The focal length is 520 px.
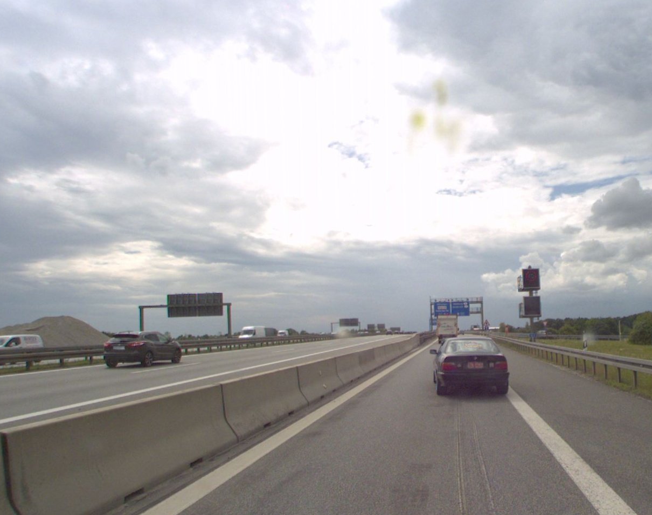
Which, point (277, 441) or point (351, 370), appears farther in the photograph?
point (351, 370)

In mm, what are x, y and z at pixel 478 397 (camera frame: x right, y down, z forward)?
(3391, 3021, 10910)

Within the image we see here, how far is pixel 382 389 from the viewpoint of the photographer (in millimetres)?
13144

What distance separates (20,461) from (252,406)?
4.35m

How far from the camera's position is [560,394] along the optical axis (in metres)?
10.8

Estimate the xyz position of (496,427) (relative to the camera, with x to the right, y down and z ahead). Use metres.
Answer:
(2.58, 2.51, 7.37)

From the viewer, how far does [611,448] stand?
18.4 feet

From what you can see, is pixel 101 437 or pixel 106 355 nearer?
pixel 101 437

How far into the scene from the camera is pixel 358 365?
56.2 ft

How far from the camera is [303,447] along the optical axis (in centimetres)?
685

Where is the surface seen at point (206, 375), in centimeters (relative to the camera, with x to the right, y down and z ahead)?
(-409, 419, 1953)

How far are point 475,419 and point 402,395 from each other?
3627 mm

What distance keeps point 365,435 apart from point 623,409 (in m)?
4.96

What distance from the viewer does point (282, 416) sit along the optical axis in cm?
905

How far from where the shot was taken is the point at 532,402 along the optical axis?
31.8ft

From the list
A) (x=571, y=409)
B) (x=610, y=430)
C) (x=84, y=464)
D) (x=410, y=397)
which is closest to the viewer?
(x=84, y=464)

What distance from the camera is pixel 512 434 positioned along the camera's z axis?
22.4 feet

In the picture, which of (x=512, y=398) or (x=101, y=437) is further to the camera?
(x=512, y=398)

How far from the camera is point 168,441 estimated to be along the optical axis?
6.03 meters

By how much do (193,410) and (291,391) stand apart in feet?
12.4

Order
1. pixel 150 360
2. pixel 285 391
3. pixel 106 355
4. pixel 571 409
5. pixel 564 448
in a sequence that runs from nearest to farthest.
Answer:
pixel 564 448 → pixel 571 409 → pixel 285 391 → pixel 106 355 → pixel 150 360

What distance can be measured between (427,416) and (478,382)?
86.2 inches

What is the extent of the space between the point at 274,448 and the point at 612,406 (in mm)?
6305
